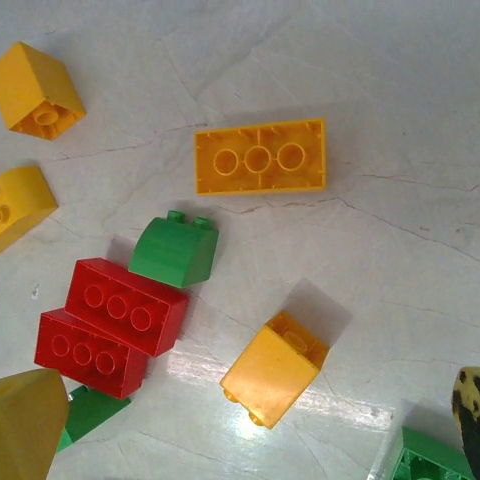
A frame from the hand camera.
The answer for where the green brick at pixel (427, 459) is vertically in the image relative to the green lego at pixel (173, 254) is down.
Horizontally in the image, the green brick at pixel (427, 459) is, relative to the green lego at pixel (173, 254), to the right.
